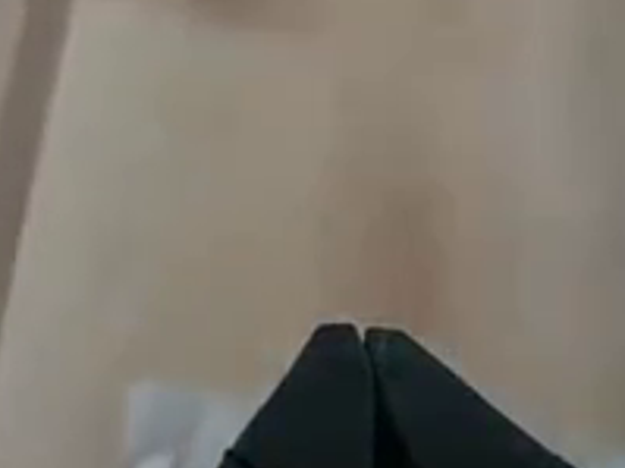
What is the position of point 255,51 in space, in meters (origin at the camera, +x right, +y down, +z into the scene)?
(-0.010, -0.032, 0.177)

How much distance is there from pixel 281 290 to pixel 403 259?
24 mm

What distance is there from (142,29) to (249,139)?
0.026 meters

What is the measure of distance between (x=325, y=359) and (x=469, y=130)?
101 millimetres

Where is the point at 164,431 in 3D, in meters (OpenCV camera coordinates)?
(-0.020, 0.027, 0.138)

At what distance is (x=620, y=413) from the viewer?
0.560 feet

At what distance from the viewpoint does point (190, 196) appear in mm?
158

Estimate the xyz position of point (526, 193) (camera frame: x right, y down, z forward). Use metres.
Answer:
(0.038, -0.007, 0.186)

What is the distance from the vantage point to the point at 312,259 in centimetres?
16.1

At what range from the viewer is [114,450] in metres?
0.134

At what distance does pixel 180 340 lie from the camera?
0.145m

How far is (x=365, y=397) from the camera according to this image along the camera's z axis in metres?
0.087

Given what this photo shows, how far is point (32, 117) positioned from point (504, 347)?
0.273ft

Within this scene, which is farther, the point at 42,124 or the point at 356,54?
the point at 356,54

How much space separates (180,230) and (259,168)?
0.062ft

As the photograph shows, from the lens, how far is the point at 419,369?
93 millimetres

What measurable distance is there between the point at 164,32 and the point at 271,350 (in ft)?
0.190

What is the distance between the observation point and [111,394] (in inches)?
5.42

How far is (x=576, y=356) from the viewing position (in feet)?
0.567
